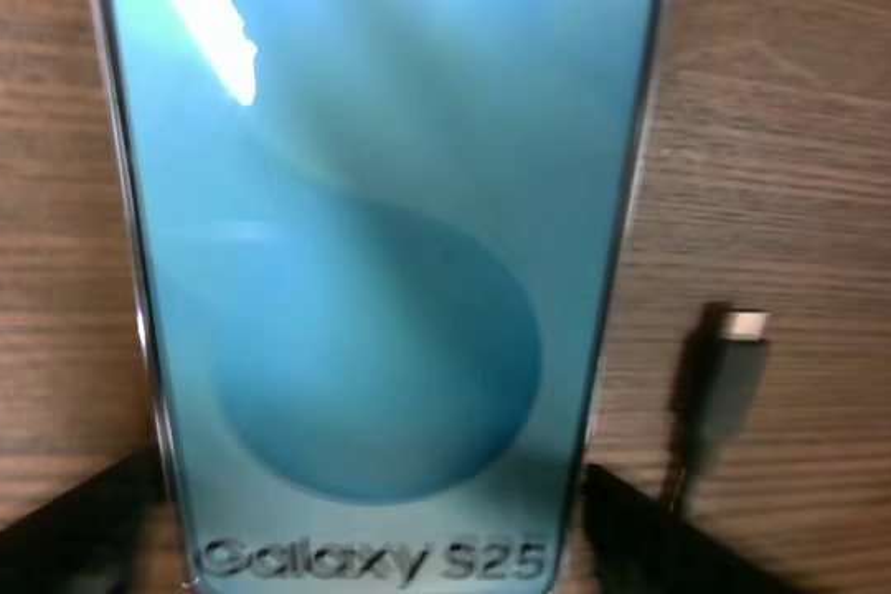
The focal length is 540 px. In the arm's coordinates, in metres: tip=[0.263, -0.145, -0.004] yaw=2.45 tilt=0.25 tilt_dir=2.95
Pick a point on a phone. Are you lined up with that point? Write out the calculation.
Phone: at (378, 146)
Going straight down, the gripper lands at: (365, 487)
Offset right in the image ~ 0.001 m
Offset up in the image ~ 0.059 m
Image right, in the arm's axes = (cos(yaw), sin(yaw)) = (cos(2.45), sin(2.45)) = (-0.770, 0.638)
Image up, in the arm's axes = (-sin(yaw), cos(yaw)) = (-0.638, -0.770)
Move = offset right * image right + offset up * image up = 0.001 * (-0.770, 0.638) + 0.059 * (-0.638, -0.770) = (-0.038, -0.045) m
Target = tip + move = (0.263, -0.145) + (-0.038, -0.045) = (0.225, -0.190) m
Distance to move = sqrt((-0.038)**2 + (-0.045)**2) = 0.059 m
Lined up (within 0.02 m)? 0.059 >= 0.02, so no
